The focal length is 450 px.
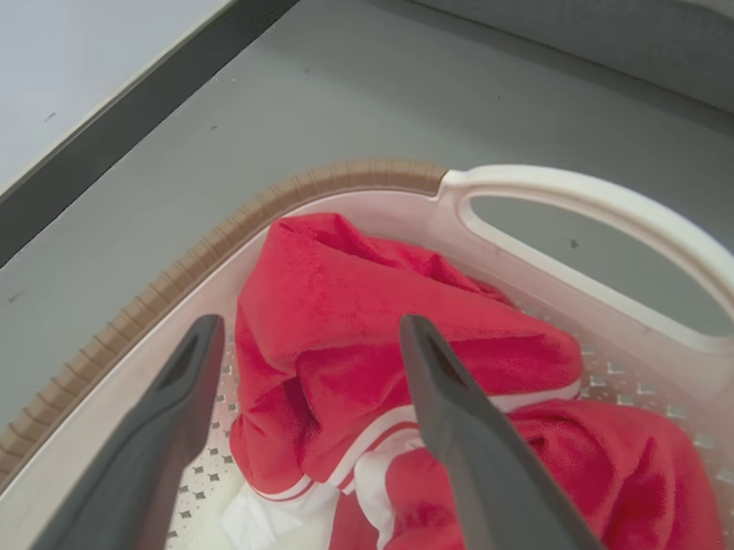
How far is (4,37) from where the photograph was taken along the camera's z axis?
0.827 feet

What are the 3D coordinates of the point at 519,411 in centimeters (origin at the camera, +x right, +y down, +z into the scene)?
(5.3, 4.7, 16.0)

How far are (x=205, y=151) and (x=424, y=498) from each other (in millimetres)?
326

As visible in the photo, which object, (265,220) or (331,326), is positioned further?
(265,220)

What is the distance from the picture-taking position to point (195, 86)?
0.400 meters

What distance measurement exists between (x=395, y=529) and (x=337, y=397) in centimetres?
5.4

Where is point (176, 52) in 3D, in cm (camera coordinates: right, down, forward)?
(-16.3, -19.2, 36.2)

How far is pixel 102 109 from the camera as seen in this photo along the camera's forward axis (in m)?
0.335

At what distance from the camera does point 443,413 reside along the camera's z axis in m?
0.078

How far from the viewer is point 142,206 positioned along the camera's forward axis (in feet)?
1.146

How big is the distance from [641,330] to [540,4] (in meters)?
0.254

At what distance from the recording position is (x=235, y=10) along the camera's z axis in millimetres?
390

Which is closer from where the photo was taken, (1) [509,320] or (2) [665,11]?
(1) [509,320]

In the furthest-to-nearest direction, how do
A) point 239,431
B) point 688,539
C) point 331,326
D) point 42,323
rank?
point 42,323, point 239,431, point 688,539, point 331,326

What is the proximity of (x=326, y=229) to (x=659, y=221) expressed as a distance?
0.314 ft

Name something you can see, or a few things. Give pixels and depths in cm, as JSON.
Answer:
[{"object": "black skirting board", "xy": [14, 213], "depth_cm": 31.4}, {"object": "cream basket", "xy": [612, 213], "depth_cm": 13.3}]

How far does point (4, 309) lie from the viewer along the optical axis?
0.311 meters

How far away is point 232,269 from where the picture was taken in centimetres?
16.1
